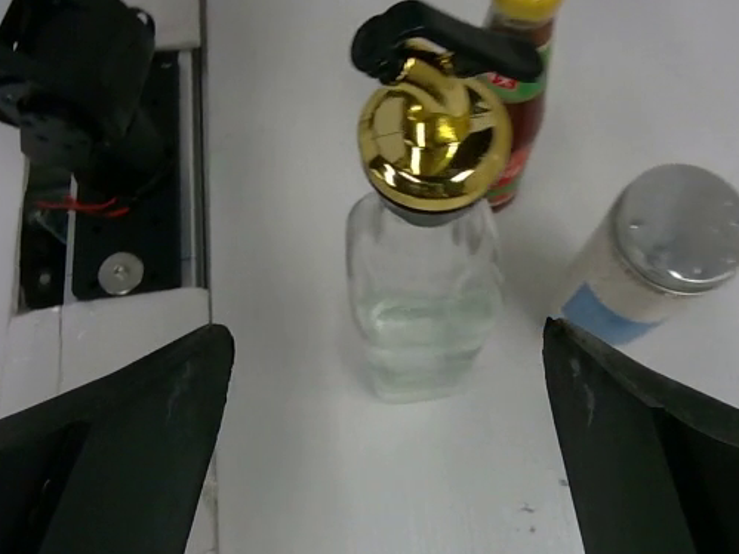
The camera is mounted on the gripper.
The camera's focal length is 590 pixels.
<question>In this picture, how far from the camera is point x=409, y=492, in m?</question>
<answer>Around 0.349 m.</answer>
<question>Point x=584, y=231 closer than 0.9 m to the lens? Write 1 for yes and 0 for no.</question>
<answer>1</answer>
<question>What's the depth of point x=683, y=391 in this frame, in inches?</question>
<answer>Its depth is about 3.7 in.</answer>
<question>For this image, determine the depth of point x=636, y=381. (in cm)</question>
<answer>About 9.8 cm.</answer>
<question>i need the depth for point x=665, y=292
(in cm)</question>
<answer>The depth is 24.4 cm.</answer>
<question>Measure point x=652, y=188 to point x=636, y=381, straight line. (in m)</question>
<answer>About 0.176 m, straight-line.</answer>
